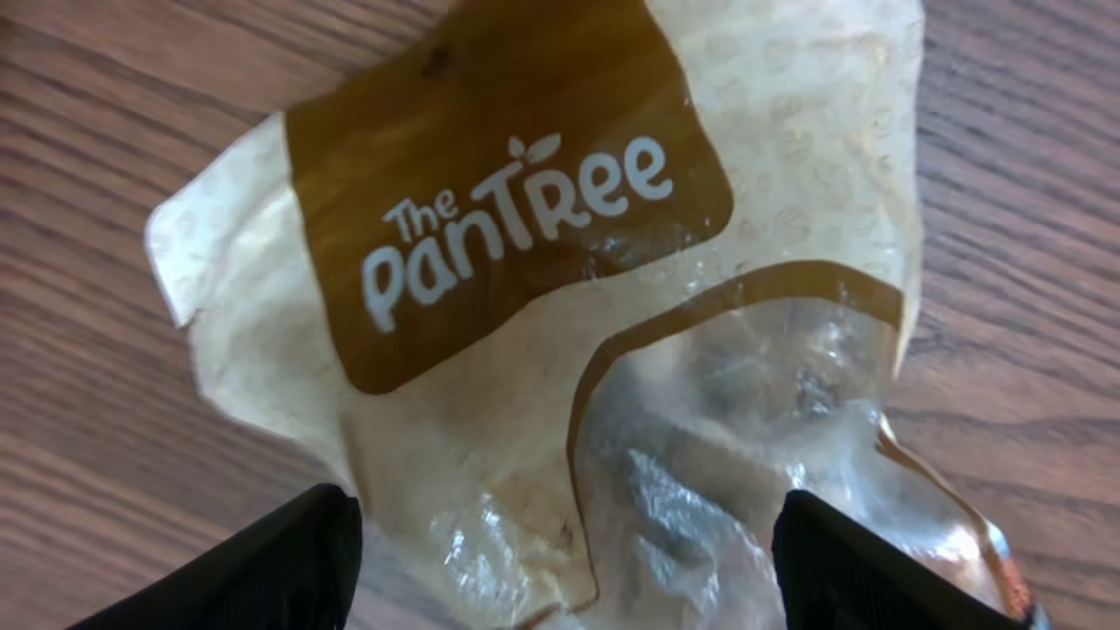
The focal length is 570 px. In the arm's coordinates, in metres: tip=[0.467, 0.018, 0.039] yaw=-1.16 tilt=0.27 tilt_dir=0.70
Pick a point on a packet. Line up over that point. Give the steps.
Packet: at (538, 265)
Where the gripper would land: (556, 517)
Offset right in the picture ≈ -0.002 m
Offset up in the picture ≈ 0.042 m
Picture right, in the arm's axes = (cos(yaw), sin(yaw)) = (cos(-1.16), sin(-1.16)) = (0.399, -0.917)
Picture up, in the arm's axes = (-sin(yaw), cos(yaw)) = (0.917, 0.399)
Move = offset right × picture right + offset up × picture up = -0.002 × (0.399, -0.917) + 0.042 × (0.917, 0.399) = (0.038, 0.019) m
Target = tip + move = (0.467, 0.018) + (0.038, 0.019) = (0.505, 0.037) m
Length of the move = √(0.038² + 0.019²) = 0.042 m
Lined up before moving (within 0.02 m)? 0.042 ≥ 0.02, so no
